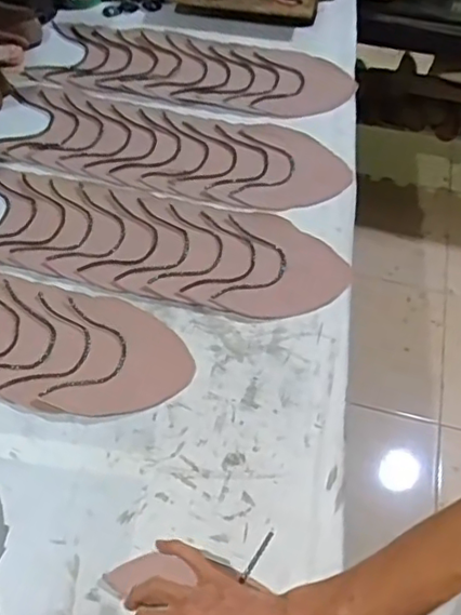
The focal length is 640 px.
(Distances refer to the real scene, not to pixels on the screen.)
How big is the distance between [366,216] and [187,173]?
1068 mm

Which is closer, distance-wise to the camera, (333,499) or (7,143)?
(333,499)

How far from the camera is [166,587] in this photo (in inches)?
21.80

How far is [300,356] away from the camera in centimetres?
77.2

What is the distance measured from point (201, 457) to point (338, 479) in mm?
147

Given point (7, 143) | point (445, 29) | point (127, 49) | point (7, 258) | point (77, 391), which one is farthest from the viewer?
point (445, 29)

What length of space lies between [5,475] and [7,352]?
150 mm

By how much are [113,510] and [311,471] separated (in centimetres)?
21.4

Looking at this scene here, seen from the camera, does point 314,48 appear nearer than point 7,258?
No

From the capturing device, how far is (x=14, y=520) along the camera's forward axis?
0.642 meters

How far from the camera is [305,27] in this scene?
112.8 cm

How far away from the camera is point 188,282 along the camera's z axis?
0.820m

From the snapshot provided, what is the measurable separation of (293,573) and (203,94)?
0.731 m

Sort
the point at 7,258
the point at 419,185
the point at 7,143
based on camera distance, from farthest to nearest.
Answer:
1. the point at 419,185
2. the point at 7,143
3. the point at 7,258

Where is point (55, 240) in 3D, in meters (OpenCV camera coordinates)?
(-0.235, -0.090, 0.846)

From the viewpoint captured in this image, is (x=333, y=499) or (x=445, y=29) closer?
(x=333, y=499)

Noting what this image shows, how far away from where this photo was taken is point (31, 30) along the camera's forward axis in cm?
103.7

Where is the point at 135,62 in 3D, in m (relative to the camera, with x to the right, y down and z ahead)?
(-0.159, -0.410, 1.059)

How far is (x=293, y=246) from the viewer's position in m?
0.860

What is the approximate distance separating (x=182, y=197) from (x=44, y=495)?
1.459 feet

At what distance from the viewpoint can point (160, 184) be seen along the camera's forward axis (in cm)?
91.3

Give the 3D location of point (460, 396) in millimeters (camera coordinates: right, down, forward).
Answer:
(576, 223, 1641)

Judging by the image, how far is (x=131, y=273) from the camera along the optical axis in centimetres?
82.4
